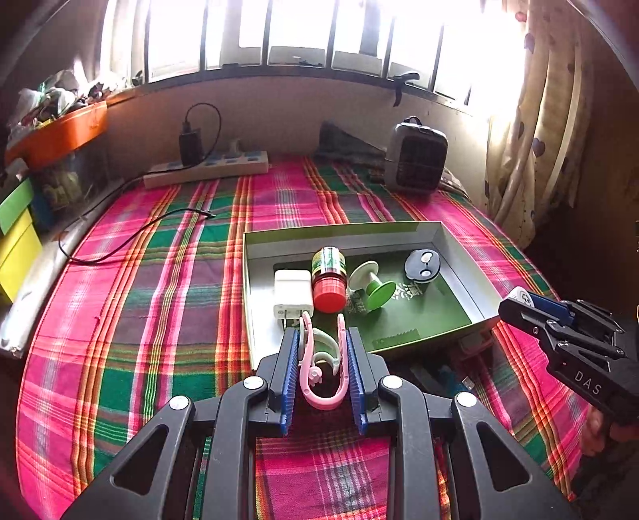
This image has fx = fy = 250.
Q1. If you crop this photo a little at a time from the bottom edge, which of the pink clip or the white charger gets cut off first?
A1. The pink clip

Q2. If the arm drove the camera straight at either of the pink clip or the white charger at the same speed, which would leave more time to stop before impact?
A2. The white charger

